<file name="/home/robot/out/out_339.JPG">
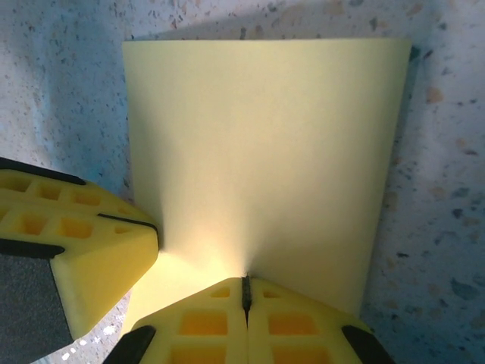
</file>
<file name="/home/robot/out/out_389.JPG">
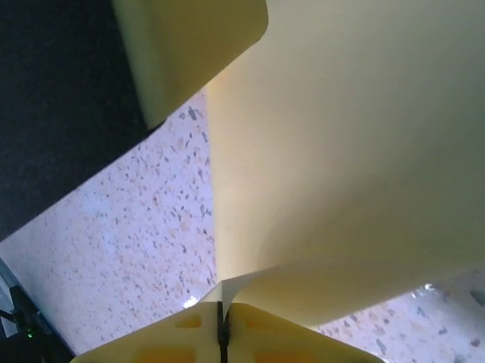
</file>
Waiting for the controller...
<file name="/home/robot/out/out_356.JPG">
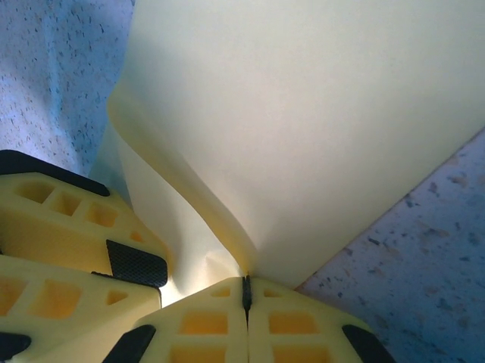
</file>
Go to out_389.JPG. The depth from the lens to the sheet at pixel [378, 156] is 9.3 cm.
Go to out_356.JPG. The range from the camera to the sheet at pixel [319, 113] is 6.6 cm.
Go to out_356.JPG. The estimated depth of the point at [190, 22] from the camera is 8.1 cm.
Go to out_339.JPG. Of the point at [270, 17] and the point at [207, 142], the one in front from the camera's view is the point at [270, 17].
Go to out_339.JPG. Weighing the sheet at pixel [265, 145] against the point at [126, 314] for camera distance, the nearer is the sheet at pixel [265, 145].
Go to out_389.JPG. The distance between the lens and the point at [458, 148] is 8.1 cm.
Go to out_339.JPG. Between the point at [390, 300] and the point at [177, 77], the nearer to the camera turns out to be the point at [390, 300].
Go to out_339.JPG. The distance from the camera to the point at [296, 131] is 6.9 cm.
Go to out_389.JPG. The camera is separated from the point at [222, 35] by 6.9 cm.
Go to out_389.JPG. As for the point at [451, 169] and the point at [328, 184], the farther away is the point at [328, 184].
